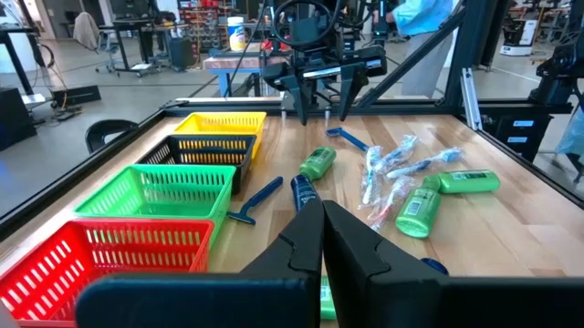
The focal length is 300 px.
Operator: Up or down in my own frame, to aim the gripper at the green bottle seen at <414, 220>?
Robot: down
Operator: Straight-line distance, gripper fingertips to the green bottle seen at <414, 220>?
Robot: about 26.2 cm
